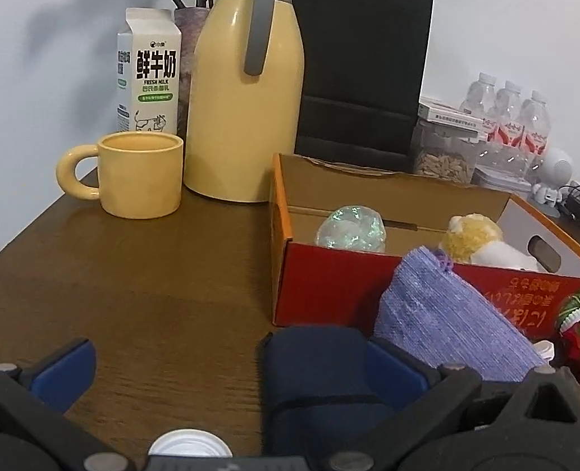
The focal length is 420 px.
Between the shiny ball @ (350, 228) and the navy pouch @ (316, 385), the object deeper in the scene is the shiny ball.
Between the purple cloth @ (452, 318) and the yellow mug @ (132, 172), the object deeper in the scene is the yellow mug.
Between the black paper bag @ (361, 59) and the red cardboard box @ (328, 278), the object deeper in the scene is the black paper bag.
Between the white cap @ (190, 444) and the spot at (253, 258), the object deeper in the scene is the spot at (253, 258).
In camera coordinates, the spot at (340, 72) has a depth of 59 cm.
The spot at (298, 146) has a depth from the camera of 63 cm.
